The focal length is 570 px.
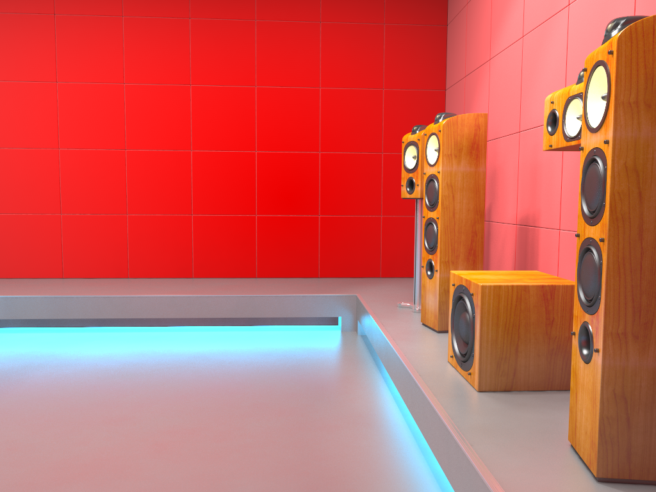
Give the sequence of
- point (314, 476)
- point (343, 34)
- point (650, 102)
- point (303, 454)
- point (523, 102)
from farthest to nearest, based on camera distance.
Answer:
point (343, 34) > point (523, 102) > point (303, 454) > point (314, 476) > point (650, 102)

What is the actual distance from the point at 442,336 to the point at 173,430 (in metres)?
1.25

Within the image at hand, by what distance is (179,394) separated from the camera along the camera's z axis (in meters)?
2.56

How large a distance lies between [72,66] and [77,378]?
2.62 metres

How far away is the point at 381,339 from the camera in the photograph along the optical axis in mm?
2754

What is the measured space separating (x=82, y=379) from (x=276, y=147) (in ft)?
7.71

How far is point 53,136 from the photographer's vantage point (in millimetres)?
4339

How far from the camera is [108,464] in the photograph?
74.2 inches

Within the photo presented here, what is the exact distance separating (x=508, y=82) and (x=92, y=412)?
2.71 meters

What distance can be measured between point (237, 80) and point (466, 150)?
2.35 m

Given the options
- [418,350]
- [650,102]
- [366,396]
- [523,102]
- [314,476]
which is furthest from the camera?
[523,102]

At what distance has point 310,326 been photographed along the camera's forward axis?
3.95 metres

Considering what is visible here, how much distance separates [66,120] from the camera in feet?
14.2

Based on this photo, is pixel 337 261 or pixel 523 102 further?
pixel 337 261

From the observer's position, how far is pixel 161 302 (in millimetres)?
3702

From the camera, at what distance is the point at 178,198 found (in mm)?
4439

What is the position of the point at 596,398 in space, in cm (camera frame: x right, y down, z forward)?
(61, 34, 129)

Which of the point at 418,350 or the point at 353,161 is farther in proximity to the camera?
the point at 353,161

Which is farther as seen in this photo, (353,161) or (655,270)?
(353,161)

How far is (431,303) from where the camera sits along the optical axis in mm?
2766

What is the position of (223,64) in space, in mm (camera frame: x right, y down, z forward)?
(-803, -1400, 4380)

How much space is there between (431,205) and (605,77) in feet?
4.87

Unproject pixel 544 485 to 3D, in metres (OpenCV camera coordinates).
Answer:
(0.48, 0.54, 1.27)
